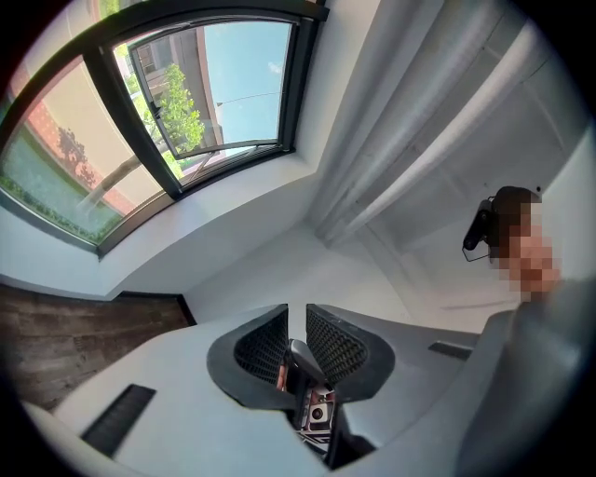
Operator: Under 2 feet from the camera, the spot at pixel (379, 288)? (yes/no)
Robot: no
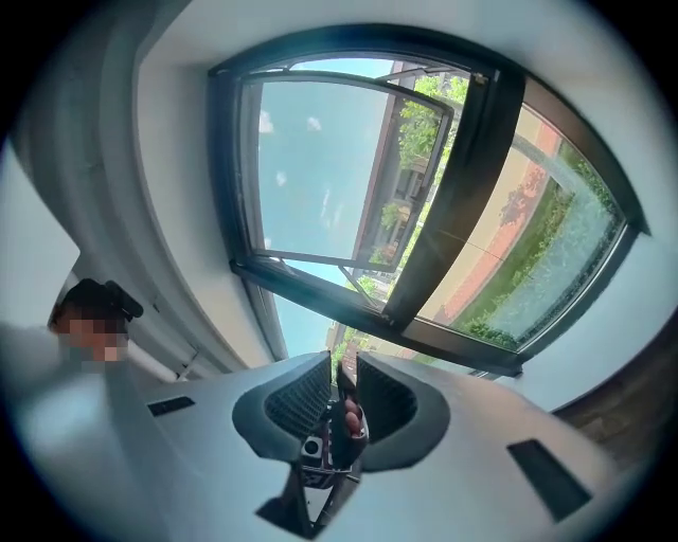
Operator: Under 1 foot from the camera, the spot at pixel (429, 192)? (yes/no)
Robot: no
